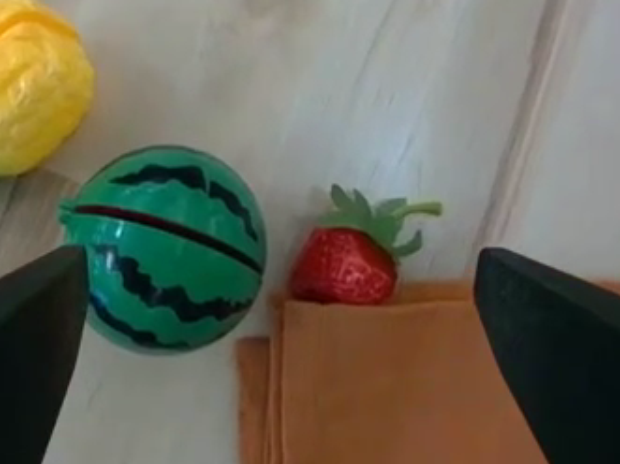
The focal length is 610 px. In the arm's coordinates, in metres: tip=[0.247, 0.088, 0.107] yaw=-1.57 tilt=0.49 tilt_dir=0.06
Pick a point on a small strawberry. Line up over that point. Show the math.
Small strawberry: at (347, 259)
Spot straight below the gripper: (273, 263)
Error right in the picture ~ 0.023 m
Error up in the picture ~ 0.001 m
Picture right, in the arm's axes = (cos(yaw), sin(yaw)) = (cos(-1.57), sin(-1.57)) = (0.001, -1.000)
Picture up, in the arm's axes = (-sin(yaw), cos(yaw)) = (1.000, 0.001)
Move = error right * picture right + error up * picture up = 0.023 * (0.001, -1.000) + 0.001 * (1.000, 0.001) = (0.001, -0.023) m
Goal = tip + move = (0.247, 0.088) + (0.001, -0.023) = (0.248, 0.065) m
Distance to move = sqrt(0.001**2 + (-0.023)**2) = 0.023 m
Lined up to begin with (within 0.02 m)? 0.023 >= 0.02, so no
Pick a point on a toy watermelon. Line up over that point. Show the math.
Toy watermelon: at (169, 246)
Spot straight below the gripper: (273, 263)
Error right in the picture ~ -0.028 m
Error up in the picture ~ 0.006 m
Picture right, in the arm's axes = (cos(yaw), sin(yaw)) = (cos(-1.57), sin(-1.57)) = (0.001, -1.000)
Picture up, in the arm's axes = (-sin(yaw), cos(yaw)) = (1.000, 0.001)
Move = error right * picture right + error up * picture up = -0.028 * (0.001, -1.000) + 0.006 * (1.000, 0.001) = (0.006, 0.028) m
Goal = tip + move = (0.247, 0.088) + (0.006, 0.028) = (0.253, 0.116) m
Distance to move = sqrt(0.006**2 + 0.028**2) = 0.029 m
Lined up to begin with (within 0.02 m)? 0.029 >= 0.02, so no
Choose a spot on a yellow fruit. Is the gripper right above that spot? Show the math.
Yellow fruit: at (10, 87)
Spot straight below the gripper: (273, 263)
Error right in the picture ~ -0.077 m
Error up in the picture ~ 0.052 m
Picture right, in the arm's axes = (cos(yaw), sin(yaw)) = (cos(-1.57), sin(-1.57)) = (0.001, -1.000)
Picture up, in the arm's axes = (-sin(yaw), cos(yaw)) = (1.000, 0.001)
Move = error right * picture right + error up * picture up = -0.077 * (0.001, -1.000) + 0.052 * (1.000, 0.001) = (0.052, 0.077) m
Goal = tip + move = (0.247, 0.088) + (0.052, 0.077) = (0.299, 0.165) m
Distance to move = sqrt(0.052**2 + 0.077**2) = 0.093 m
Lined up (within 0.02 m)? 0.093 >= 0.02, so no
